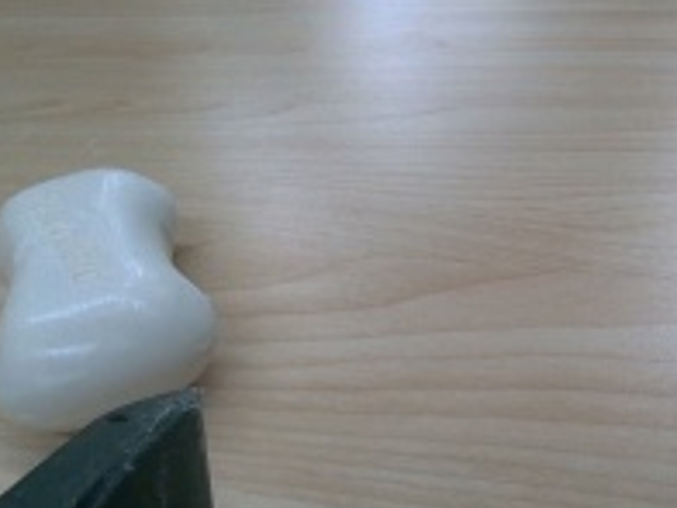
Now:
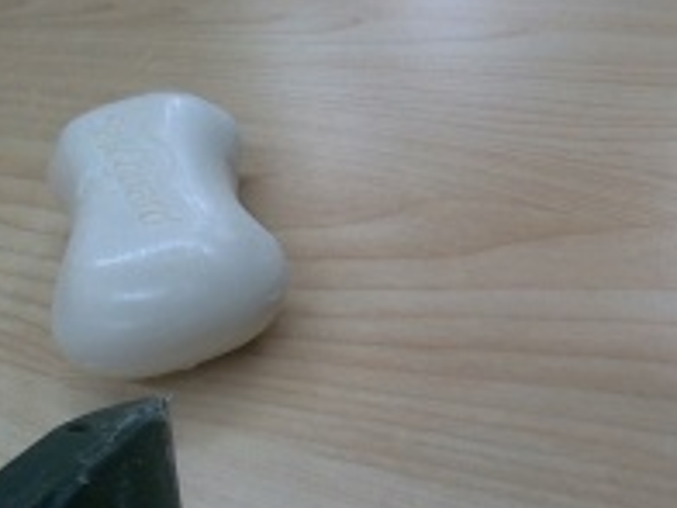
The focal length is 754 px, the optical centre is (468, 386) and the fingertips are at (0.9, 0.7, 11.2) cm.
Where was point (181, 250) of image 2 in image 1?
[112, 304]
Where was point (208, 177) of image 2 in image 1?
[143, 241]
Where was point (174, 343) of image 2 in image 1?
[105, 393]
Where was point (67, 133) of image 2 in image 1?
[6, 208]
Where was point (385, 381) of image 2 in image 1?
[311, 422]
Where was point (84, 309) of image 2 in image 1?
[17, 365]
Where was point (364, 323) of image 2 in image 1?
[293, 370]
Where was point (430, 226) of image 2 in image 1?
[356, 281]
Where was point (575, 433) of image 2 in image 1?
[491, 457]
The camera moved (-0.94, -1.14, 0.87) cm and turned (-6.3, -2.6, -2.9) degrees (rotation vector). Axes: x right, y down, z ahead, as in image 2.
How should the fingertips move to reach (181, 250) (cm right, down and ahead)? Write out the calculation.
Match in image 1: (112, 304)
Lens distortion: small
Corrected for the turn = (112, 304) rotated by (6.3, 2.6, 2.9) degrees = (153, 204)
Disparity in y = 204 - 250 = -46 px
Pixels from centre = 204 - 386 = -182 px
Depth = (focal length * move down - pixels from centre * move ahead) / disparity = (754 * (-1.14) - (-182) * 0.87) / (-46) = (-859.56 - (-158.34)) / (-46) = -701.22 / (-46) = 15.2 cm
Right of the camera = (x - centre x) * depth / focal length = (181 - 468) * 15.2 / 754 = -5.8 cm
Down from the camera = (y - centre y) * depth / focal length = (250 - 386) * 15.2 / 754 = -2.7 cm
From the fingertips = (right, down, depth) - fingertips = (-5.8, -2.7, 15.2) - (0.9, 0.7, 11.2) = (-6.7, -3.4, 4.0) cm
Between the fingers? no
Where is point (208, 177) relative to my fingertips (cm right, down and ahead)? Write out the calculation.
Match in image 1: (143, 241)
Lens distortion: small
Corrected for the turn = (143, 241) rotated by (6.3, 2.6, 2.9) degrees = (184, 141)
Disparity in y = 141 - 177 = -36 px
Pixels from centre = 141 - 386 = -245 px
Depth = (focal length * move down - pixels from centre * move ahead) / disparity = (754 * (-1.14) - (-245) * 0.87) / (-36) = (-859.56 - (-213.15)) / (-36) = -646.41 / (-36) = 18.0 cm
Right of the camera = (x - centre x) * depth / focal length = (208 - 468) * 18.0 / 754 = -6.2 cm
Down from the camera = (y - centre y) * depth / focal length = (177 - 386) * 18.0 / 754 = -5.0 cm
From the fingertips = (right, down, depth) - fingertips = (-6.2, -5.0, 18.0) - (0.9, 0.7, 11.2) = (-7.1, -5.7, 6.8) cm
Between the fingers? no
